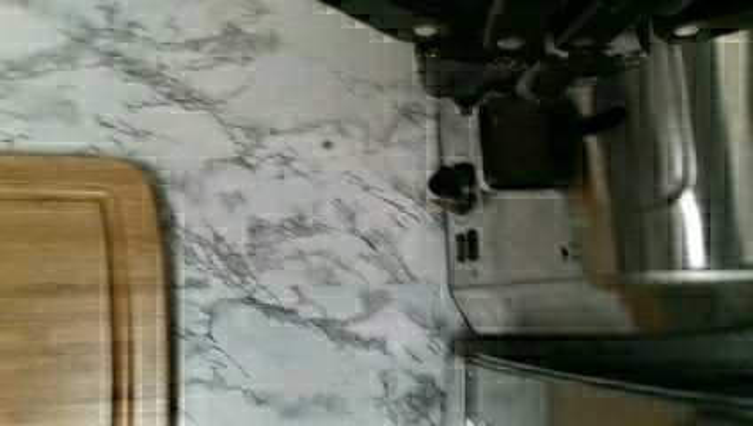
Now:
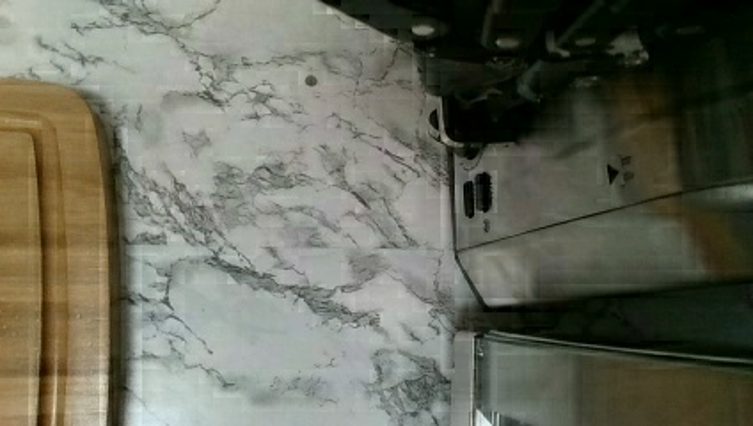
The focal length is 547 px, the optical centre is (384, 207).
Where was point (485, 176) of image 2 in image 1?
[473, 233]
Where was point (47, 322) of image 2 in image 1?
[116, 357]
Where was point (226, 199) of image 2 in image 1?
[257, 248]
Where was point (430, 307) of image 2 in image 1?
[428, 332]
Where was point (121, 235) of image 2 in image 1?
[171, 281]
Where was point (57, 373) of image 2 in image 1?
[126, 398]
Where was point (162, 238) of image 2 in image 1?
[205, 282]
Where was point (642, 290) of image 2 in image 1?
[586, 336]
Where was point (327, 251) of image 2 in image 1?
[342, 288]
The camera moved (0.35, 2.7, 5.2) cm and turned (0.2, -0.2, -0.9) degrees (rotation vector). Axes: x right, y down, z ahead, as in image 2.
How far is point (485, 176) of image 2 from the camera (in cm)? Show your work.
Match in image 1: (473, 233)
Lens distortion: small
With the camera's turn undone = (473, 233) rotated by (-0.2, 0.2, 0.9) degrees = (475, 236)
Disparity in y = 236 - 176 = 60 px
Pixels from centre = 236 - 207 = 29 px
Depth = (focal length × move down - pixels from centre × move ahead) / disparity = (547 × 2.7 - 29 × 5.2) / 60 = (1476.9 - 150.8) / 60 = 1326.1 / 60 = 22.1 cm
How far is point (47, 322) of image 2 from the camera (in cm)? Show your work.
Match in image 1: (116, 357)
Lens distortion: small
With the camera's turn undone = (116, 357) rotated by (-0.2, 0.2, 0.9) degrees = (116, 355)
Disparity in x = 116 - 47 = 69 px
Pixels from centre = 116 - 384 = -268 px
Depth = (focal length × move right - pixels from centre × move ahead) / disparity = (547 × 0.35 - (-268) × 5.2) / 69 = (191.45 - (-1393.6)) / 69 = 1585.05 / 69 = 23.0 cm
